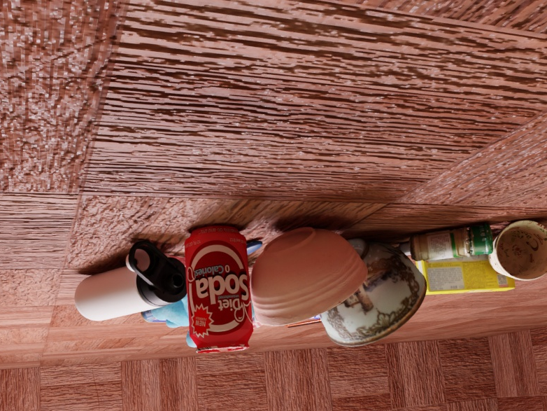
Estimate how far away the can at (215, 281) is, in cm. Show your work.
Edge pixels: (214, 225), (223, 351)
True span parallel to the image plane ≈ 15.0 cm
Span in the image = √((223 − 214)² + (351 − 225)²) = 126 px
Focal length ≈ 640 px
Distance = focal length × true span ÷ span in the image = 640 × 15.0 ÷ 126 = 76.2 cm
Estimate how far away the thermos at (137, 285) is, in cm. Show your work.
Edge pixels: (74, 296), (184, 265)
True span parallel to the image plane ≈ 15.6 cm
Span in the image = √((184 − 74)² + (296 − 265)²) = 114 px
Distance = focal length × true span ÷ span in the image = 640 × 15.6 ÷ 114 = 87.6 cm
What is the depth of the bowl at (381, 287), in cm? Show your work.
Edge pixels: (390, 244), (350, 347)
True span parallel to the image plane ≈ 15.0 cm
Span in the image = √((390 − 350)² + (347 − 244)²) = 110 px
Distance = focal length × true span ÷ span in the image = 640 × 15.0 ÷ 110 = 87.3 cm
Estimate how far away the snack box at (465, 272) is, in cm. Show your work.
Edge pixels: (427, 285), (514, 280)
True span parallel to the image plane ≈ 13.2 cm
Span in the image = √((514 − 427)² + (285 − 280)²) = 87 px
Distance = focal length × true span ÷ span in the image = 640 × 13.2 ÷ 87 = 97.1 cm
